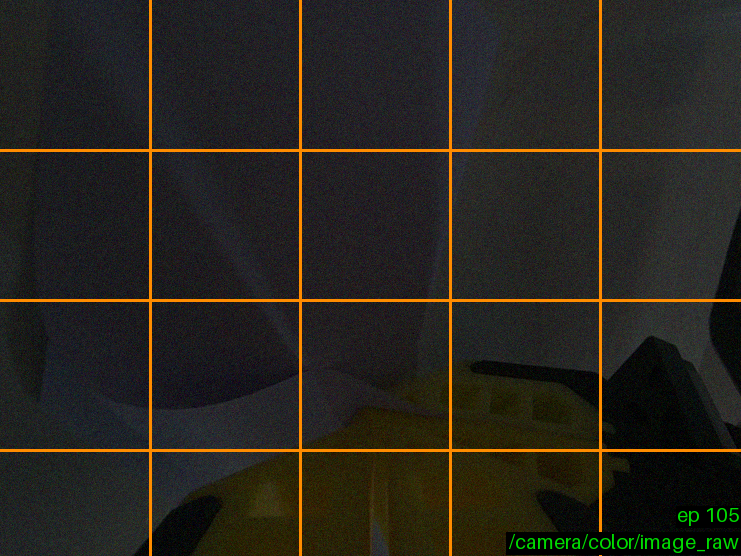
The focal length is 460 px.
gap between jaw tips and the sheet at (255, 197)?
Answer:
5.7 centimetres in a straight line.
